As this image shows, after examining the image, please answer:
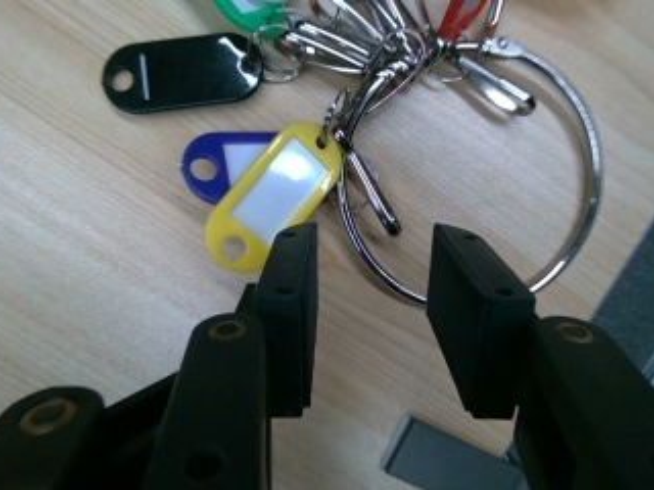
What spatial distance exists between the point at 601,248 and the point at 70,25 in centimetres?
18.5

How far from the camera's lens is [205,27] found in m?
0.136

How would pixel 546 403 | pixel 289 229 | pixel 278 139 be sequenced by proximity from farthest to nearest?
pixel 278 139
pixel 289 229
pixel 546 403

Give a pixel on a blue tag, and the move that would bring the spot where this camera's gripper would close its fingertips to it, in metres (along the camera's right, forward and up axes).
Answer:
(213, 162), offset (-0.047, 0.026, 0.032)

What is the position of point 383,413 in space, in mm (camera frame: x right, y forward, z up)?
(19, 149, -57)

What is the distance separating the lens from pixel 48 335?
139mm

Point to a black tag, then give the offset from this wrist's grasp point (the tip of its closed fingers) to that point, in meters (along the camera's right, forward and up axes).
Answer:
(178, 70), offset (-0.056, 0.021, 0.059)

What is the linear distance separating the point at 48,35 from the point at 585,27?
0.170m

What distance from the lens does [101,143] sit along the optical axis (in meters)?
0.136

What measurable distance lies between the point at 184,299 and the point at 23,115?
7.3 centimetres

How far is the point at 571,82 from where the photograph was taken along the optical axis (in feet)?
0.477

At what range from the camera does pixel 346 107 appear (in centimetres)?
14.0

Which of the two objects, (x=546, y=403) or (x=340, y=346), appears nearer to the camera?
(x=546, y=403)

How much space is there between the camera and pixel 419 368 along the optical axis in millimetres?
149

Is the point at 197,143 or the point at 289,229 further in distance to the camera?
the point at 197,143

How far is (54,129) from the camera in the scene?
13.5 cm

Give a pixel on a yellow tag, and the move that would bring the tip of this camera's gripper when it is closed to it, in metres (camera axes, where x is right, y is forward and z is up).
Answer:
(270, 192), offset (-0.028, 0.021, 0.022)

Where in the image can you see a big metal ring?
(558, 192)

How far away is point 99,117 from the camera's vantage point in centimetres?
13.6

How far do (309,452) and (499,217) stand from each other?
0.101m

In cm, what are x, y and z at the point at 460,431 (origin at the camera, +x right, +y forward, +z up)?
(4.6, 15.1, -6.4)
